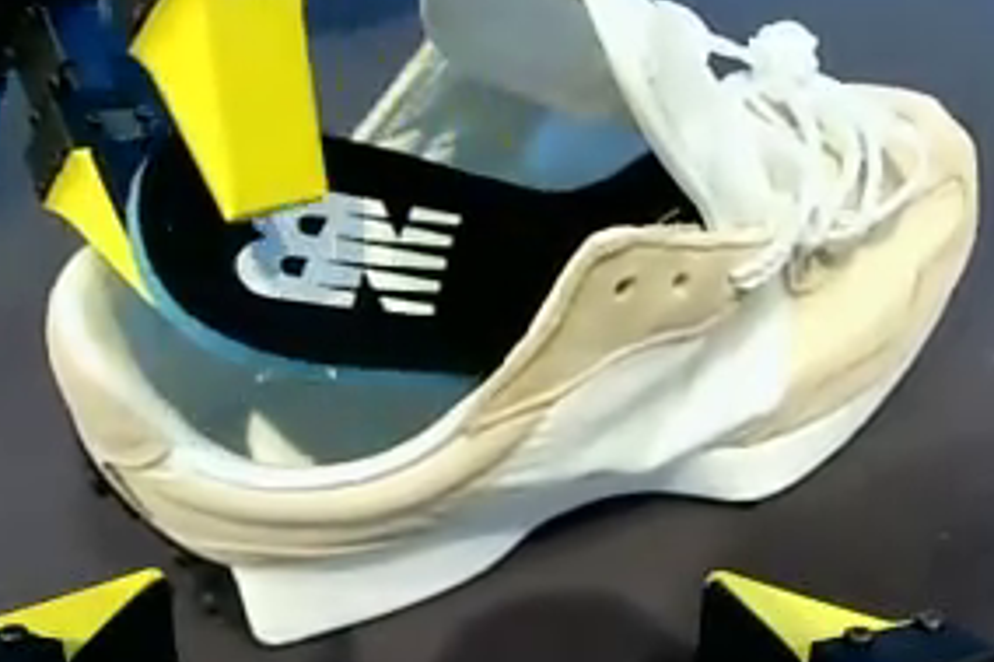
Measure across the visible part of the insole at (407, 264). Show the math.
Actual size ≈ 4.2 cm
Opposite edges: (402, 369), (414, 159)
Apparent size = √((414 - 402)² + (369 - 159)²) = 210 px
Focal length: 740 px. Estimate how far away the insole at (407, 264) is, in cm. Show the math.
Depth = focal length · actual size / apparent size = 740 · 4.2 / 210 = 14.8 cm
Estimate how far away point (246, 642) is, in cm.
20.6
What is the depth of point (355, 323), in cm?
14.2
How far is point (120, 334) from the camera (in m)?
0.145
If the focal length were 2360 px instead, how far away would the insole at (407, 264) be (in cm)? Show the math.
Depth = focal length · actual size / apparent size = 2360 · 4.2 / 210 = 47.2 cm
